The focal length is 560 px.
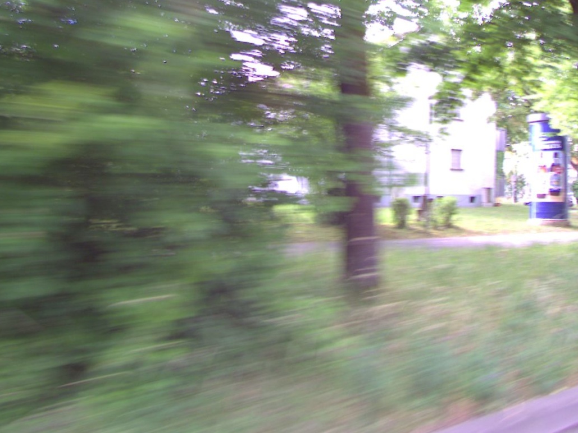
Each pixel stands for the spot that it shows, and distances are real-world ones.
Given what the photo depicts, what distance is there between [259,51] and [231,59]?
252mm

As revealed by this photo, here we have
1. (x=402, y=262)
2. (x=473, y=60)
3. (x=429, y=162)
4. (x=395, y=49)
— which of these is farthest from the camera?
(x=429, y=162)

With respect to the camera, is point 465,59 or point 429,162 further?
point 429,162

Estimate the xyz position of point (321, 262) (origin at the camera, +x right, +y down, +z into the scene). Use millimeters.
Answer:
(454, 589, 7542)

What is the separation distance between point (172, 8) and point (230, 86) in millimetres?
2206

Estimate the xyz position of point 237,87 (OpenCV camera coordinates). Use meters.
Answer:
(-0.42, -1.04, 4.60)

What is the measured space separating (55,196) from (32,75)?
76 centimetres

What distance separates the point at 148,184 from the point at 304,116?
5.66ft

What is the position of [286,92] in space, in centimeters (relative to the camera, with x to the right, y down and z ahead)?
(-2, -106, 488)

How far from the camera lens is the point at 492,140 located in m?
31.0

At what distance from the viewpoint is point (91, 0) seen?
237 centimetres

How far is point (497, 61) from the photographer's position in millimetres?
10105

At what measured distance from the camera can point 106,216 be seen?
348 cm

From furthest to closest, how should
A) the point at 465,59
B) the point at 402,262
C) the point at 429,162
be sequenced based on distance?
the point at 429,162 > the point at 465,59 > the point at 402,262

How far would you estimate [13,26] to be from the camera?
2433 mm

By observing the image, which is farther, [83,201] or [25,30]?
[83,201]

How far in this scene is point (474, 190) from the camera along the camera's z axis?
3037 centimetres

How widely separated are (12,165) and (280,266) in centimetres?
511

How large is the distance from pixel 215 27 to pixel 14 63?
103 centimetres

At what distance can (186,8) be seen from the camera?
246 cm

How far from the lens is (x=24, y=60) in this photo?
2.52 meters

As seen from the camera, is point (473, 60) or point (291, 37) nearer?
point (291, 37)

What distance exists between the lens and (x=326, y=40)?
3.32 m
